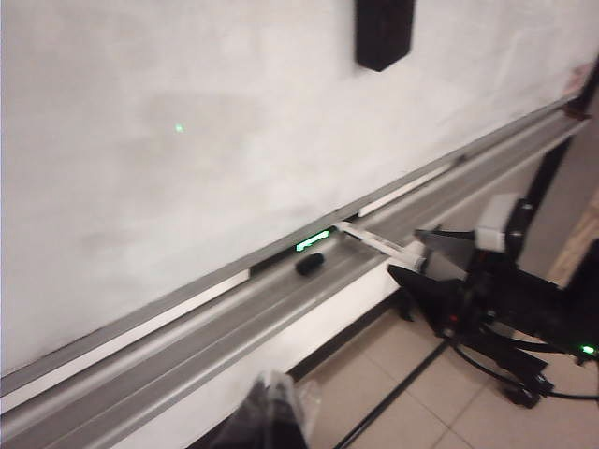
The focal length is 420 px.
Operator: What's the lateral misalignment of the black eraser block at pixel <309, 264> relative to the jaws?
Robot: Right 0.8 centimetres.
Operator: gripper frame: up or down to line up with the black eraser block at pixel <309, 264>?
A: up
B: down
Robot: B
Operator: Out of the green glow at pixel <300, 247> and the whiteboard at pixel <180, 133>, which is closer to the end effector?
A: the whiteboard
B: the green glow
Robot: A
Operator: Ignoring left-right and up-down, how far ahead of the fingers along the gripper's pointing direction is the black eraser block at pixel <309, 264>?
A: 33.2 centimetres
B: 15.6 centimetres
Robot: A
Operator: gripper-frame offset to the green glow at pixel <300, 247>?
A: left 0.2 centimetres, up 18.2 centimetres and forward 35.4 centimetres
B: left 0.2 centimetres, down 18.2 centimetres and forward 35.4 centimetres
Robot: B
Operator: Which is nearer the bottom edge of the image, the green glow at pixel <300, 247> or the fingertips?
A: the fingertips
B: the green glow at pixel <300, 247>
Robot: A
